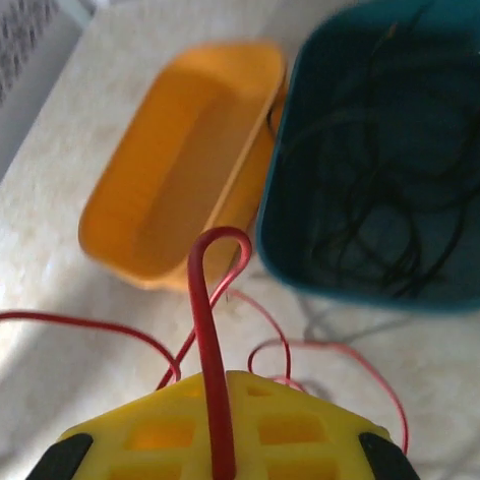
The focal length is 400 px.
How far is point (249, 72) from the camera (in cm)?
40.2
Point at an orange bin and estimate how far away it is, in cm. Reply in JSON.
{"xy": [176, 165], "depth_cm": 45.0}
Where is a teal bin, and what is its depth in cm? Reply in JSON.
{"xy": [318, 266], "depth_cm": 31.6}
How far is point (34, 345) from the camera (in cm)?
46.6
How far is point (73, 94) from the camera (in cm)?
65.9
